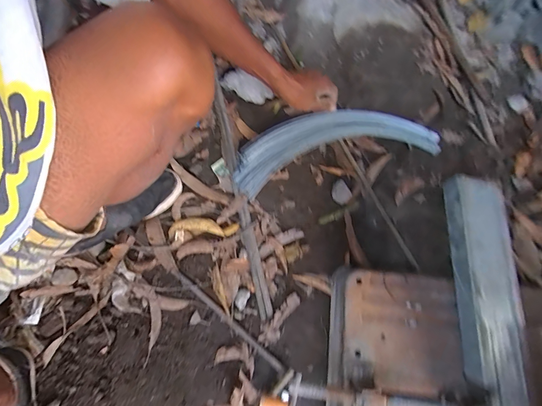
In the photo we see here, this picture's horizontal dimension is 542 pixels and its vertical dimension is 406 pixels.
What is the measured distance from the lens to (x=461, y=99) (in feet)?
2.31

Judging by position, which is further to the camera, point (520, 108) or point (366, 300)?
point (520, 108)

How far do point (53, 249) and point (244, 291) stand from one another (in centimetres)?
30.2

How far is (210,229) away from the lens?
1.939 feet

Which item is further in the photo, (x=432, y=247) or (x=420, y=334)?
(x=432, y=247)

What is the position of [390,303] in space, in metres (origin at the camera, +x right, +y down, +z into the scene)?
(0.192, 0.161, 0.488)

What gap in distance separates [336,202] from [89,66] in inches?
19.21

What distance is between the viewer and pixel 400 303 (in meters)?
0.49

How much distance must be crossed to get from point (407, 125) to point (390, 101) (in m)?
0.07

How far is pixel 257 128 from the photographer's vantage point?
674 mm

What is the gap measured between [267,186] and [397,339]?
0.36m

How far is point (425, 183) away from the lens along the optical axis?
0.64m

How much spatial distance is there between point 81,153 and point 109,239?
0.31 m

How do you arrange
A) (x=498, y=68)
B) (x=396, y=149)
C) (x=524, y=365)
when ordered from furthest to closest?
1. (x=498, y=68)
2. (x=396, y=149)
3. (x=524, y=365)

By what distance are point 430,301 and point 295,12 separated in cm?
70.4

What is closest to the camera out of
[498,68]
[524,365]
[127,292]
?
[524,365]

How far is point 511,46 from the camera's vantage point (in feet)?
2.46

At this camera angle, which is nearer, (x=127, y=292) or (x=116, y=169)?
(x=116, y=169)

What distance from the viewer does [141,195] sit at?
0.57 metres

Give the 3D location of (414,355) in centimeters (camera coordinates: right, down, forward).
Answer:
(21.6, 23.1, 45.8)

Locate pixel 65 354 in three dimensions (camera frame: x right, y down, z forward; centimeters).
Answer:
(-34.3, 25.5, 50.9)

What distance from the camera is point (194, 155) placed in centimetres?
65.2

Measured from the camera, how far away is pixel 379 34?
2.318 feet
